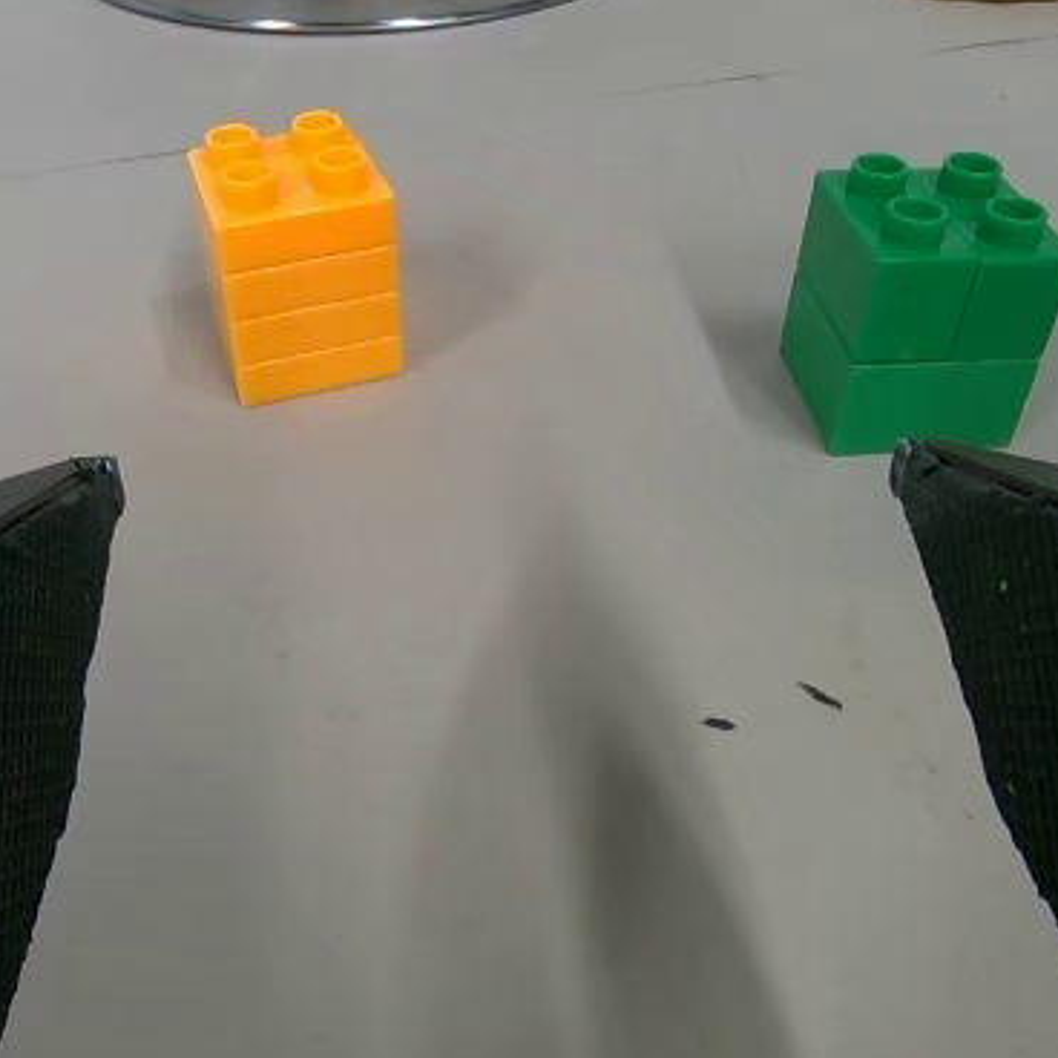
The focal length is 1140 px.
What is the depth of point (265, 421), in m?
0.21
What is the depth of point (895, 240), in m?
0.17
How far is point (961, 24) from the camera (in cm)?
35.6
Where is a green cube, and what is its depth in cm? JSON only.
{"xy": [970, 401], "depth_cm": 18.7}
